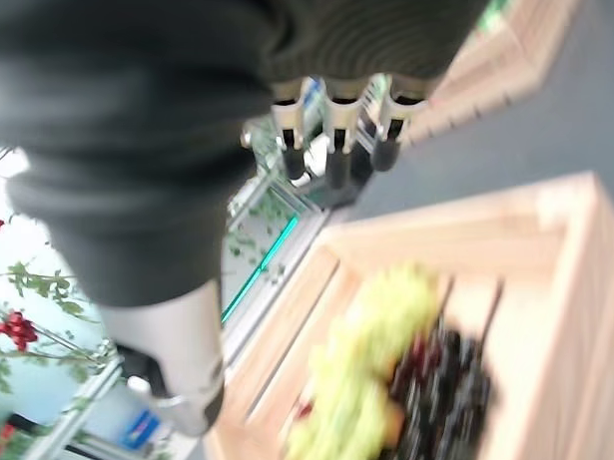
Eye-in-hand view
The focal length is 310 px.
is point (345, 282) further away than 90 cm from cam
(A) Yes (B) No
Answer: B
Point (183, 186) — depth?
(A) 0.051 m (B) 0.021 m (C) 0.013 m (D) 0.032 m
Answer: A
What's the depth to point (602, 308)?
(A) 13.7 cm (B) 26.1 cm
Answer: A
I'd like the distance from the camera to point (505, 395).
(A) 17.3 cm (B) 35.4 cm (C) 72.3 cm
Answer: A
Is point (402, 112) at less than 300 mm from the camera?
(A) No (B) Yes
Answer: B
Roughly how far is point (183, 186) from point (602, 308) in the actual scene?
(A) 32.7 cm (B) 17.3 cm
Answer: B
